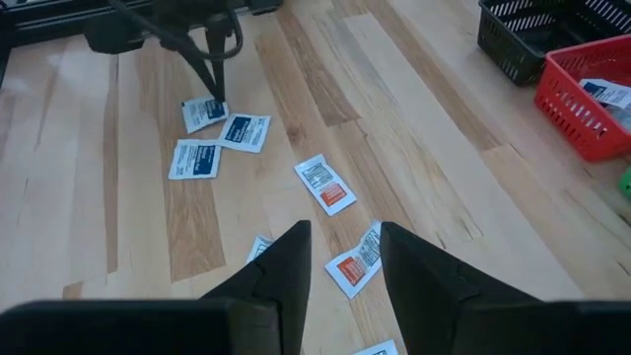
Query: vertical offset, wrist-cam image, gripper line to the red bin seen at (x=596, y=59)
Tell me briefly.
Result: Just 5.5 centimeters up.
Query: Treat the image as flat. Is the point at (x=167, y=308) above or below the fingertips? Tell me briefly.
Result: The point at (x=167, y=308) appears below the fingertips in the image.
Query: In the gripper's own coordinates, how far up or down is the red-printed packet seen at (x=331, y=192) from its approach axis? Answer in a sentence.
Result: The gripper's vertical error to the red-printed packet seen at (x=331, y=192), expressed in its own frame, is 6.3 centimeters down.
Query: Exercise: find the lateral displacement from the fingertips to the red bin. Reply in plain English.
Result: 28.5 centimeters to the right to line up with the red bin.
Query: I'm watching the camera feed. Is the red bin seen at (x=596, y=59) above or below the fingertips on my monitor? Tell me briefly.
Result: The red bin seen at (x=596, y=59) appears above the fingertips in the picture.
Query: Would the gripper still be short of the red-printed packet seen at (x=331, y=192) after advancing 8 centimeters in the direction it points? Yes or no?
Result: Yes
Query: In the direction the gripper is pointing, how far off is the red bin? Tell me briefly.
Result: 26.3 centimeters from the fingertips.
